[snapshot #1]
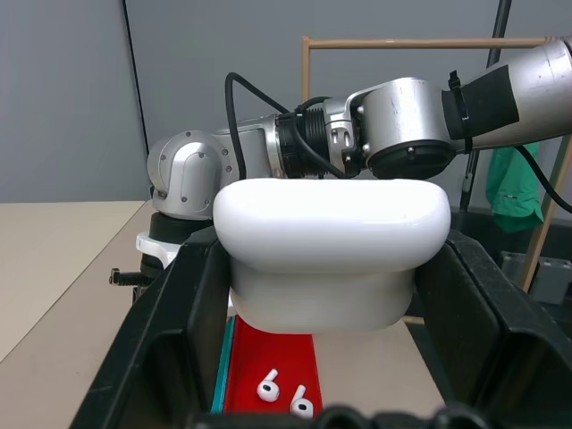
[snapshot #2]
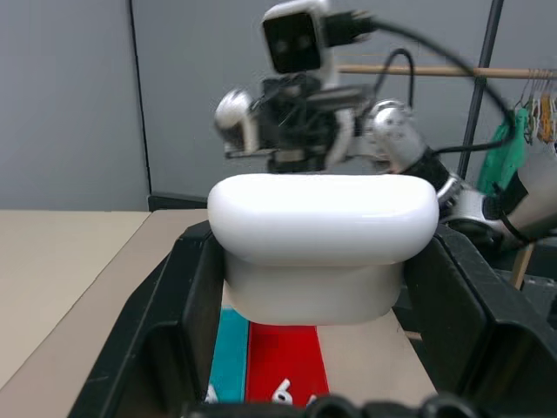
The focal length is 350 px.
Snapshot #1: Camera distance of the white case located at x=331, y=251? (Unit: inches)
2.9 inches
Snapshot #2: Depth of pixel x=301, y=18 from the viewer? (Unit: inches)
9.0 inches
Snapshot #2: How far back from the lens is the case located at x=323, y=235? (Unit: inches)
2.9 inches
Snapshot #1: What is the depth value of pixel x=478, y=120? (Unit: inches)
10.5 inches
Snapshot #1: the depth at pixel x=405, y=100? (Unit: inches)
10.4 inches
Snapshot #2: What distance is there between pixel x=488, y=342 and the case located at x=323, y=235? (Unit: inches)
1.4 inches
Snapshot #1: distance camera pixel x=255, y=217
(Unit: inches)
2.9 inches
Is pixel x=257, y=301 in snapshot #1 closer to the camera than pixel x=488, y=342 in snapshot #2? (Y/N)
N
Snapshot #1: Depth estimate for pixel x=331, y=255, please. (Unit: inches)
2.9 inches
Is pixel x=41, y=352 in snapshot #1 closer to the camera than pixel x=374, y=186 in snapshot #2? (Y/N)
N
